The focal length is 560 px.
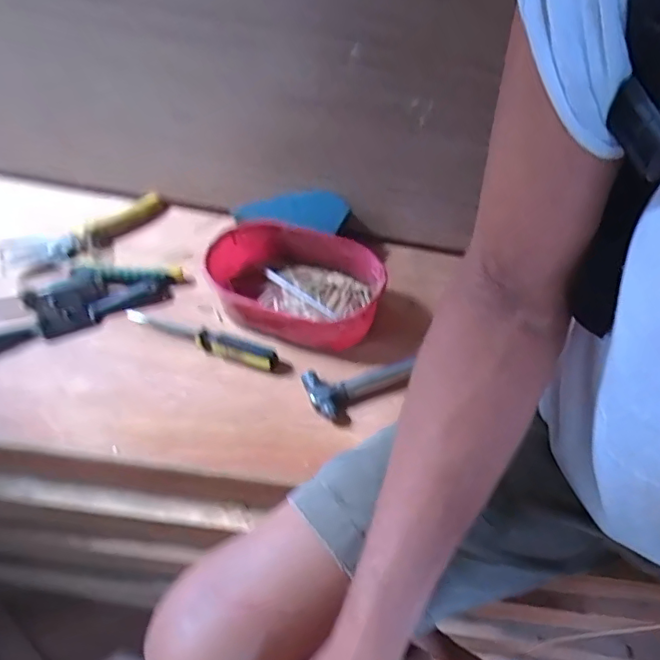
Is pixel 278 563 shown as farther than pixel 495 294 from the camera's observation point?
Yes

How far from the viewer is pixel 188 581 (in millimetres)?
370

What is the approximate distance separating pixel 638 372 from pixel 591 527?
0.662 feet

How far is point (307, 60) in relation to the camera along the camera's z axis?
641mm

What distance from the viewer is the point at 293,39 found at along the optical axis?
63.1 cm

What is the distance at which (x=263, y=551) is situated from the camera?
1.227 feet

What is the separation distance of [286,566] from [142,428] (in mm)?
262

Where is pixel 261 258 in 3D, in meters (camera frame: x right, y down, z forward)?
(-0.070, -0.071, 0.676)

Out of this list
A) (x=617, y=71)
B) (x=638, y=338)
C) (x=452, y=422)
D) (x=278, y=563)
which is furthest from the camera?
(x=278, y=563)

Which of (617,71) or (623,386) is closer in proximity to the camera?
(617,71)

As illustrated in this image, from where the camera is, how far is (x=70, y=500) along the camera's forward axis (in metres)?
0.586

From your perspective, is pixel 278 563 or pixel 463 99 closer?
pixel 278 563

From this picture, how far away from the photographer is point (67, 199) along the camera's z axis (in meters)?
0.788

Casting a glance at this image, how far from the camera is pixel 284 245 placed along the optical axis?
2.213 feet

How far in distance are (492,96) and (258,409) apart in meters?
0.413

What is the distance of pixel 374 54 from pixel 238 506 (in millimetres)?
478

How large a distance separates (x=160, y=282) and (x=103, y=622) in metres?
0.462

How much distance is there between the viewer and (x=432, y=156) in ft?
2.181

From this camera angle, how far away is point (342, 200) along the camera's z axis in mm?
704

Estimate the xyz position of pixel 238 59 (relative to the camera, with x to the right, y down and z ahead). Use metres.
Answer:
(-0.088, -0.276, 0.689)

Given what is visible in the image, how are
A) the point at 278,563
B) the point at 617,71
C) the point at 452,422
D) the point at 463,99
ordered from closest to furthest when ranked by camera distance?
the point at 617,71 → the point at 452,422 → the point at 278,563 → the point at 463,99

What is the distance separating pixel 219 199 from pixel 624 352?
58.5cm

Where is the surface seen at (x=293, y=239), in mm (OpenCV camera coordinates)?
(-34, -92, 672)
